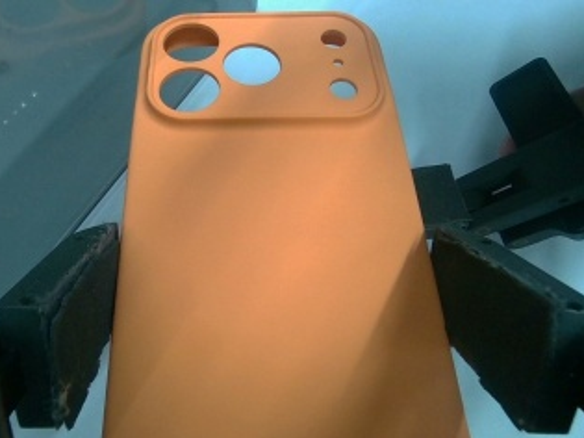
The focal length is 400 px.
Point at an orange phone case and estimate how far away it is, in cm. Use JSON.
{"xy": [280, 346], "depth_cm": 8.6}
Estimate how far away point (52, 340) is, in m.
0.06
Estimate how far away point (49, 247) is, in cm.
15.8
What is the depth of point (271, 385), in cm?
8.3
